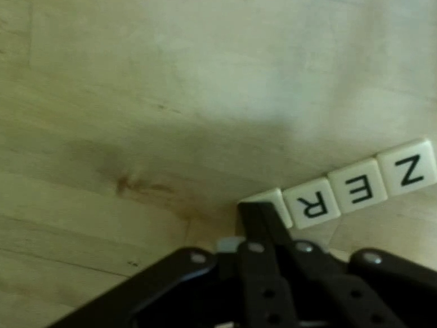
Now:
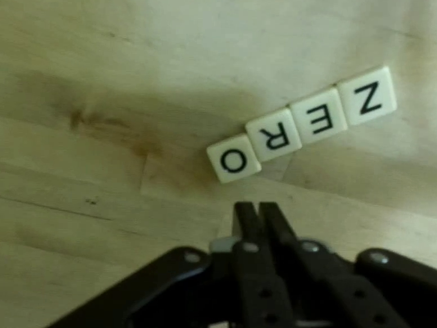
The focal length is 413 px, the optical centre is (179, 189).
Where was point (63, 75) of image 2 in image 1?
[112, 144]
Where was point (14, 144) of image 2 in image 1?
[60, 208]
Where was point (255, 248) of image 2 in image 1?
on the gripper
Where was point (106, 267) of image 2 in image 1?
out of view
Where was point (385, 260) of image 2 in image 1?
on the gripper
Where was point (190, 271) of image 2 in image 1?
on the gripper
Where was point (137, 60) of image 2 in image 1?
[185, 130]
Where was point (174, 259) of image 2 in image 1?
on the gripper
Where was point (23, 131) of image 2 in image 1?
[70, 195]
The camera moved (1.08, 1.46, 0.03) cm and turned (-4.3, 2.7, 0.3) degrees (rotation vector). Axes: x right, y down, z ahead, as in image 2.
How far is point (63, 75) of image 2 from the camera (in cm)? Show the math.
Same point in image 1: (112, 144)
Lens distortion: small
Without the rotation = (112, 144) rotated by (4.3, -2.7, -0.3) degrees = (91, 112)
Shift in y = 112 − 75 = 37 px
Pixels from centre = 112 − 189 = -77 px
Depth = (focal length × move down − pixels from centre × move ahead) / shift = (413 × 1.46 − (-77) × 0.03) / 37 = (602.98 − (-2.31)) / 37 = 605.29 / 37 = 16.4 cm
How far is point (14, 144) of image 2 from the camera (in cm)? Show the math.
Same point in image 1: (60, 208)
Lens distortion: small
Without the rotation = (60, 208) rotated by (4.3, -2.7, -0.3) degrees = (39, 178)
Shift in y = 178 − 144 = 34 px
Pixels from centre = 178 − 189 = -11 px
Depth = (focal length × move down − pixels from centre × move ahead) / shift = (413 × 1.46 − (-11) × 0.03) / 34 = (602.98 − (-0.33)) / 34 = 603.31 / 34 = 17.7 cm
